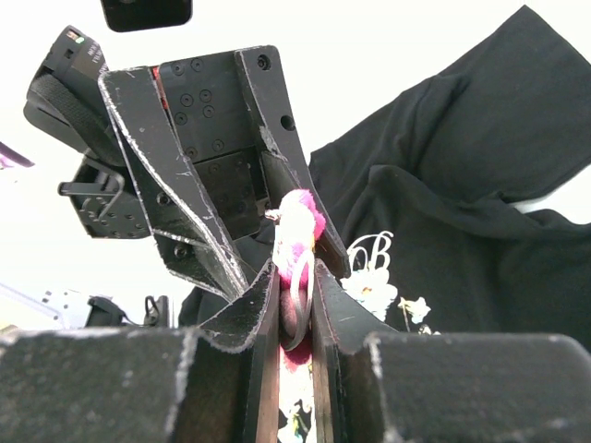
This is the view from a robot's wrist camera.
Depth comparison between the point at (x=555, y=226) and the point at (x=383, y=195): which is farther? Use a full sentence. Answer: Between the point at (x=383, y=195) and the point at (x=555, y=226), the one that lies farther from the camera is the point at (x=383, y=195).
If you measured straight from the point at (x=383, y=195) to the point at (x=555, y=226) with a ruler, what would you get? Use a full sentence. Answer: The estimated distance from the point at (x=555, y=226) to the point at (x=383, y=195) is 141 millimeters.
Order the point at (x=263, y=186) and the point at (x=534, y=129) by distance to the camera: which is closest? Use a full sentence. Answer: Weighing the point at (x=263, y=186) against the point at (x=534, y=129) for camera distance, the nearer is the point at (x=263, y=186).
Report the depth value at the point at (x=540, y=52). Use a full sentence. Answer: The point at (x=540, y=52) appears at a camera distance of 315 millimeters.
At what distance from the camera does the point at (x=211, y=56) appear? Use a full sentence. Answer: The depth of the point at (x=211, y=56) is 182 millimeters.
